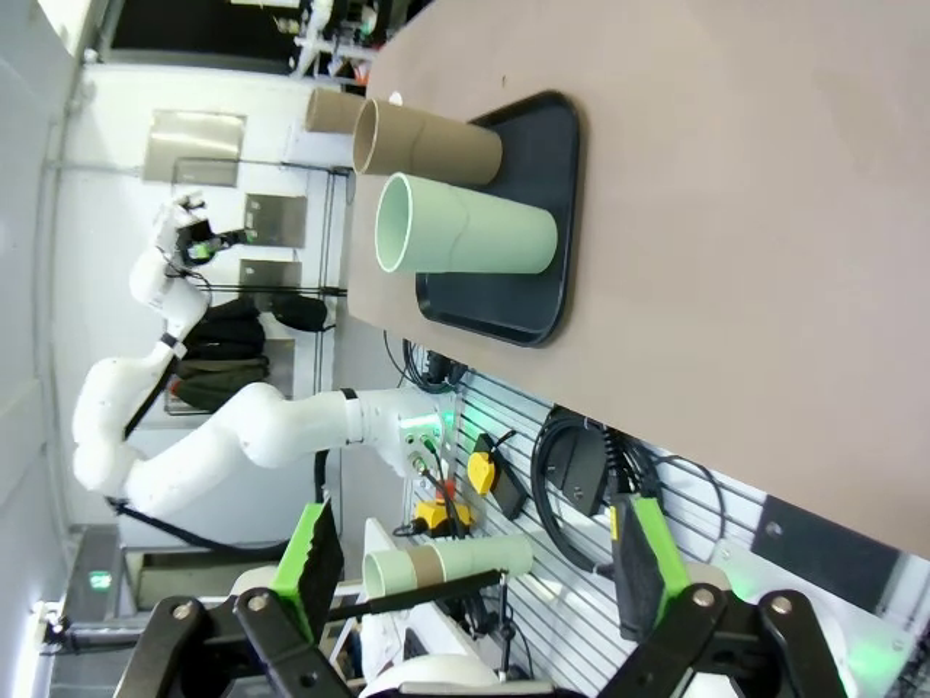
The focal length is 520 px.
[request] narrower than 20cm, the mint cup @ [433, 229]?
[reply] yes
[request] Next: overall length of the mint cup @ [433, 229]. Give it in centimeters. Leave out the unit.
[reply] 17.0
